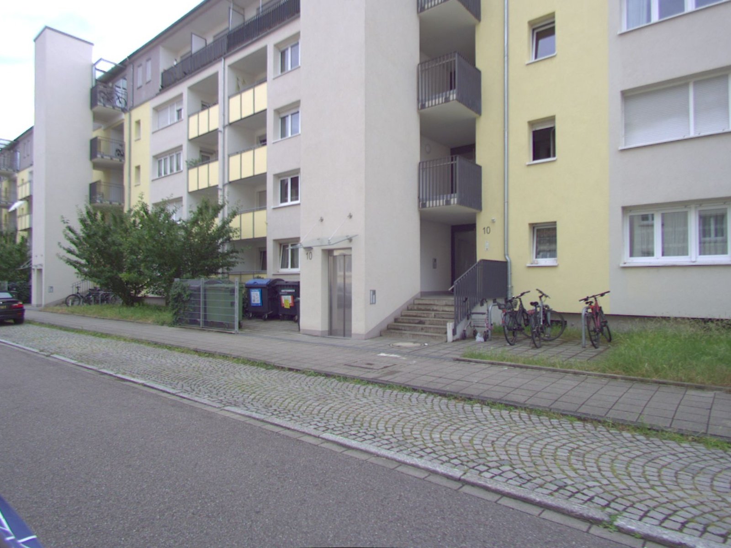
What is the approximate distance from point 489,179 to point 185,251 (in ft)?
38.0

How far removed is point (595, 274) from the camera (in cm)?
1159

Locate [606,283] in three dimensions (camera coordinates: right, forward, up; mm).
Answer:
(5930, 11437, -232)

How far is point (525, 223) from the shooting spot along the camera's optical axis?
12.7 m

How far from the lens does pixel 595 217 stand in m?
11.6

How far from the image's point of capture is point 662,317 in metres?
10.9

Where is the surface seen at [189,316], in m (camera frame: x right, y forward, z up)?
(-5.58, 14.28, -1.32)

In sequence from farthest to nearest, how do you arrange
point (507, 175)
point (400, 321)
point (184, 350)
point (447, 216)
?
1. point (447, 216)
2. point (507, 175)
3. point (400, 321)
4. point (184, 350)

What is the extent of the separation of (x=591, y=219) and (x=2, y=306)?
20023 mm

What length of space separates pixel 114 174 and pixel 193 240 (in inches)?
601

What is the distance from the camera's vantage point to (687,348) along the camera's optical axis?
7.45 m

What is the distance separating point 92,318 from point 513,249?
17.1 meters

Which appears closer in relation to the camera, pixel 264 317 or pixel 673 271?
pixel 673 271

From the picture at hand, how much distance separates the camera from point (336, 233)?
38.2ft

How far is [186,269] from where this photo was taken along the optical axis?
1827cm

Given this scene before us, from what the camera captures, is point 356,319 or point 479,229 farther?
point 479,229

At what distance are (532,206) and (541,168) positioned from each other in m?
0.98

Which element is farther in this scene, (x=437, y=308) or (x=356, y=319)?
(x=437, y=308)

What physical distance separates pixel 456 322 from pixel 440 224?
589cm

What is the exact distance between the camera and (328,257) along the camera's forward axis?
12.1 metres

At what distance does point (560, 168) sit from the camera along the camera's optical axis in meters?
12.1

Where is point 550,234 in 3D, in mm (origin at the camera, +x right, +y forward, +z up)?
(6017, 15024, 1252)

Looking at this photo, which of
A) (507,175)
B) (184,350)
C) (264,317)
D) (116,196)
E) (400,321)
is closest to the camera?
(184,350)
